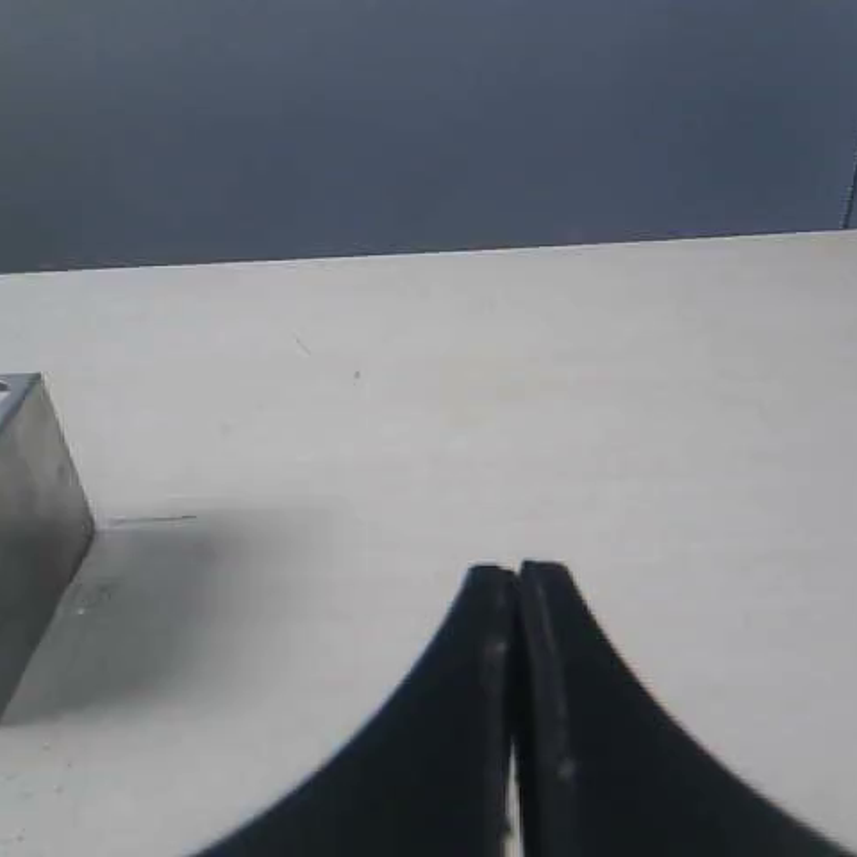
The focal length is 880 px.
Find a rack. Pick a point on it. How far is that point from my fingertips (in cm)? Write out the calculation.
Where the fingertips would meet: pixel (518, 624), depth: about 12.0 cm
Rack: pixel (8, 536), depth: about 33.7 cm
Ahead = object depth - fingertip depth = 33.7 - 12.0 = 21.7 cm
Right of the fingertips: about -19.5 cm
Down from the fingertips: about 2.3 cm
Distance = sqrt(ahead^2 + right^2 + down^2) = sqrt(21.7^2 + (-19.5)^2 + 2.3^2) = 29.3 cm
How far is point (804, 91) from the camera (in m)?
0.858
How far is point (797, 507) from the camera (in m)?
0.413
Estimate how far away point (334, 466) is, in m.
0.450
